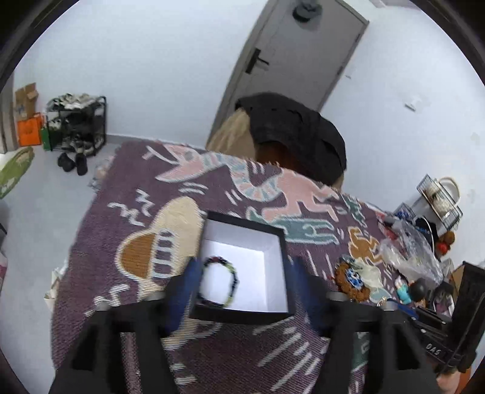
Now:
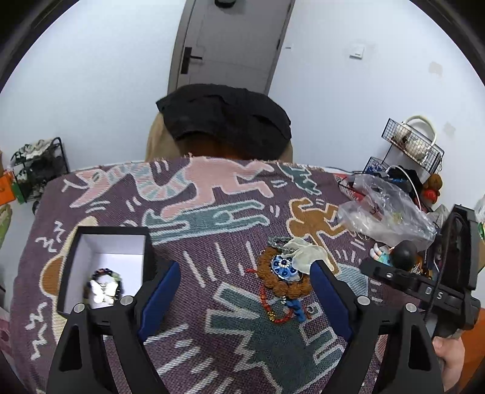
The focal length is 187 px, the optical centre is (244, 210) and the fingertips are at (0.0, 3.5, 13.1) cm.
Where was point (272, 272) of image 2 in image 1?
[347, 281]
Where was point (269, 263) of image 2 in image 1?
[344, 274]
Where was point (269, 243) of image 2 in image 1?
[344, 259]
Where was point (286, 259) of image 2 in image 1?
[356, 273]
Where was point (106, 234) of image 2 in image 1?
[237, 225]
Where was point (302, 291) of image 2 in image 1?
[364, 298]
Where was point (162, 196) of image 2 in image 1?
[259, 197]
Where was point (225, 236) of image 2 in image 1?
[313, 246]
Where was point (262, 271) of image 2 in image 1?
[340, 279]
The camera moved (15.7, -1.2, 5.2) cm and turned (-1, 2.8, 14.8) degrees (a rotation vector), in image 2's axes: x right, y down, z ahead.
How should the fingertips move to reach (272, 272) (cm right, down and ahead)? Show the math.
In image 1: (347, 281)
Lens distortion: too large to triangulate
Estimated depth ≈ 23.6 cm
Right of the camera ≈ 3.7 cm
Down from the camera ≈ 8.2 cm
Offset = (right, down, depth) - fingertips = (3.7, 8.2, 23.6) - (0.0, 3.5, 13.1) = (3.7, 4.7, 10.5) cm
Between the fingers? no
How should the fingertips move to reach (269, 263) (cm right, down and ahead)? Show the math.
In image 1: (344, 274)
Lens distortion: too large to triangulate
Estimated depth ≈ 25.0 cm
Right of the camera ≈ 3.4 cm
Down from the camera ≈ 7.3 cm
Offset = (right, down, depth) - fingertips = (3.4, 7.3, 25.0) - (0.0, 3.5, 13.1) = (3.4, 3.8, 11.9) cm
Between the fingers? no
